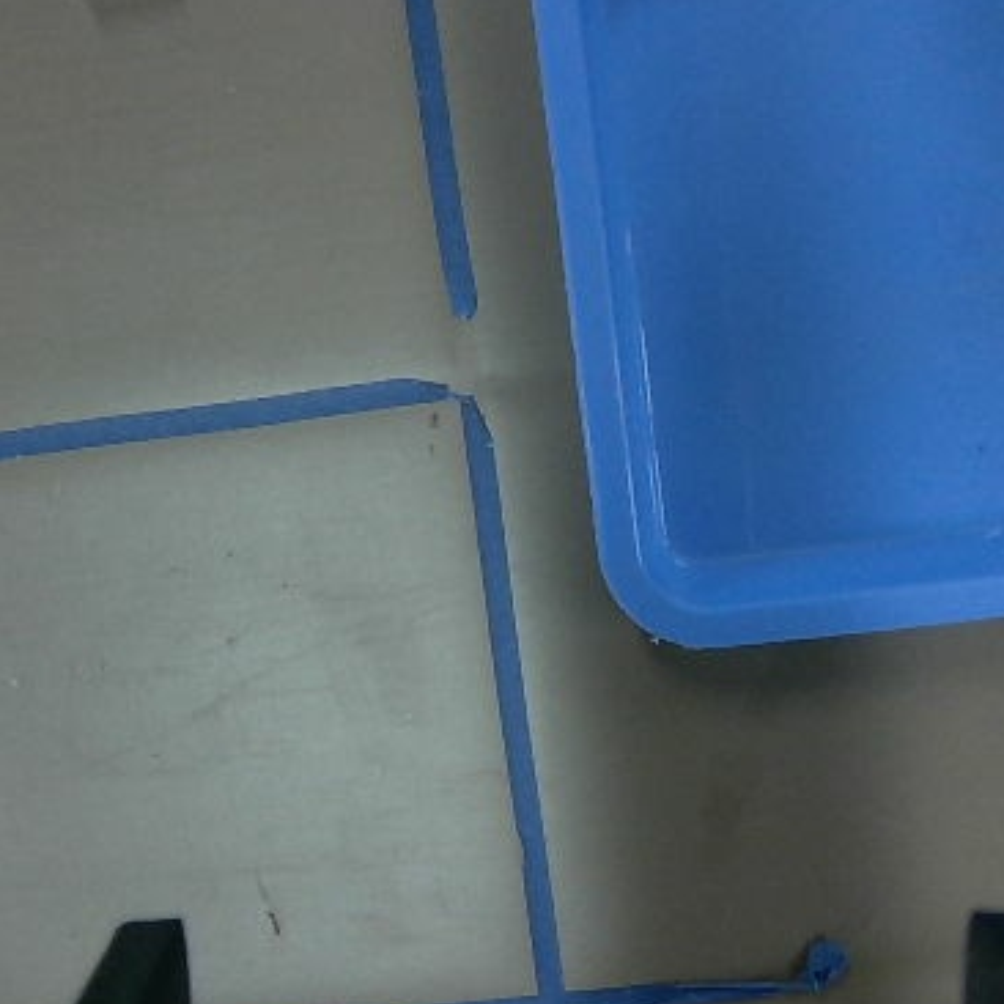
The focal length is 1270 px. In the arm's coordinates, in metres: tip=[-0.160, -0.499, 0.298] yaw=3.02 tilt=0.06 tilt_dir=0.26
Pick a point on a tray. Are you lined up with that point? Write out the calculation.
Tray: at (955, 124)
Where the gripper would land: (567, 522)
Error right in the image ≈ 0.133 m
Error up in the image ≈ 0.139 m
Image right, in the arm's axes = (cos(yaw), sin(yaw)) = (cos(3.02), sin(3.02)) = (-0.993, 0.121)
Image up, in the arm's axes = (-sin(yaw), cos(yaw)) = (-0.121, -0.993)
Move = error right × image right + error up × image up = 0.133 × (-0.993, 0.121) + 0.139 × (-0.121, -0.993) = (-0.149, -0.122) m
Target = tip + move = (-0.160, -0.499) + (-0.149, -0.122) = (-0.309, -0.621) m
Length of the move = √((-0.149)² + (-0.122)²) = 0.193 m
Lined up (within 0.02 m)? 0.193 ≥ 0.02, so no
